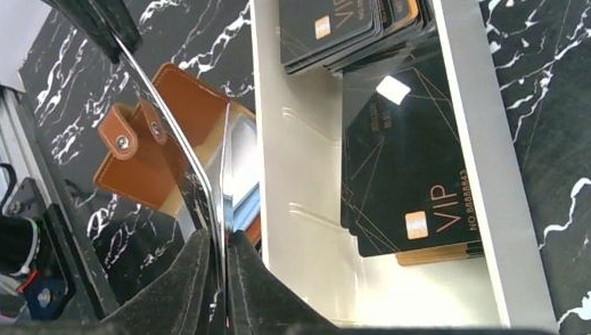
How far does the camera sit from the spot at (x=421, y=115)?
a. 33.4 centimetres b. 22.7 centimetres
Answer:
b
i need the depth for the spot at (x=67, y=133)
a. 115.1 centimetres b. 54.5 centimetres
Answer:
b
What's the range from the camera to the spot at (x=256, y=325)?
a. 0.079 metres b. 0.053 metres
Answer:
a
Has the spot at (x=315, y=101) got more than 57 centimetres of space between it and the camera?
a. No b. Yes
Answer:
a
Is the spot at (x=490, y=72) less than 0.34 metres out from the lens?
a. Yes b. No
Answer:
a
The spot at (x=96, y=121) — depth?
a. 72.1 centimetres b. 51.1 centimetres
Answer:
b
